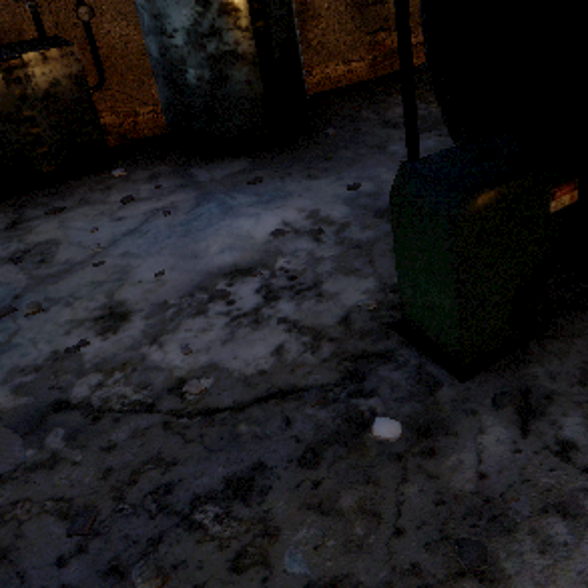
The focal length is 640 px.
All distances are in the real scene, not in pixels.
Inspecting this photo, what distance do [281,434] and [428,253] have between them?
147 cm

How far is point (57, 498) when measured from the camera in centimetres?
424

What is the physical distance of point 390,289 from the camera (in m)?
5.35

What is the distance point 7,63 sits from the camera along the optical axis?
25.7 feet

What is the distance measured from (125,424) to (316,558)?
1.74 meters

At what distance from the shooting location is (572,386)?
405 centimetres

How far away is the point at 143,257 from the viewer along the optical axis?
663 cm

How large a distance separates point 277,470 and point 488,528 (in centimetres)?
128

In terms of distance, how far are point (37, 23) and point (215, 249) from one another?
4.12m

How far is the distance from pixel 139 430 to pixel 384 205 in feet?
11.2

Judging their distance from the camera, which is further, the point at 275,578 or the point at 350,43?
the point at 350,43

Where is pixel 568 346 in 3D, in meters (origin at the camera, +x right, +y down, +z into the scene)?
(1.97, 0.37, 4.37)

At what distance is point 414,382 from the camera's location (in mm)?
4403

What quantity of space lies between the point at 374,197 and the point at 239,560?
169 inches

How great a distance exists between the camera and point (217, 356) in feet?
16.7

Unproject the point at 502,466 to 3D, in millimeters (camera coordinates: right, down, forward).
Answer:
(1220, 981, 3672)

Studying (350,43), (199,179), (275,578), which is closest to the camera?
(275,578)

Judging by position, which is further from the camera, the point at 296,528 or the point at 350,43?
the point at 350,43

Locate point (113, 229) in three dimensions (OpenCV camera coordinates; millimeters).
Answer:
(-1816, -734, 7291)

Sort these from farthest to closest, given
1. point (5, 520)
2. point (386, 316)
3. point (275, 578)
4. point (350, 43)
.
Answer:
point (350, 43), point (386, 316), point (5, 520), point (275, 578)

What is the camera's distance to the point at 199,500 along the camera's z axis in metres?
3.98

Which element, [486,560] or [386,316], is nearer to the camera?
[486,560]

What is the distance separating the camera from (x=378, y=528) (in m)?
3.54
